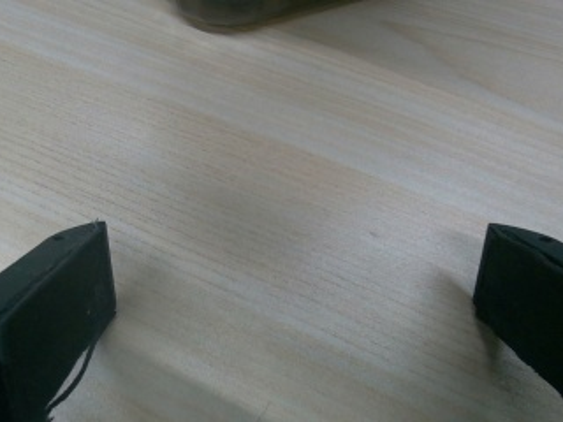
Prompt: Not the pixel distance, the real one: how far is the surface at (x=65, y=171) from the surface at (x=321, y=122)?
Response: Approximately 3.2in.

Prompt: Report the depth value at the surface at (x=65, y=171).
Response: I'd say 4.4in.

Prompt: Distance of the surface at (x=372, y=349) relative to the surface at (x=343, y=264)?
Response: About 0.9in apart.

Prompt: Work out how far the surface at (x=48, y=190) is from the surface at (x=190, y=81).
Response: About 2.3in apart.

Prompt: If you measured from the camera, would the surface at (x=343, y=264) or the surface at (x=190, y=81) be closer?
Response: Looks like the surface at (x=343, y=264).

